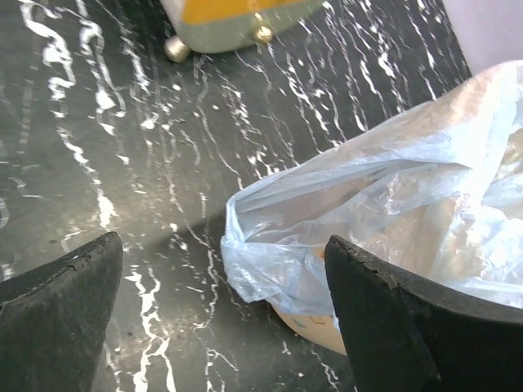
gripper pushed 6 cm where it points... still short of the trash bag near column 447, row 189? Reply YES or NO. NO.
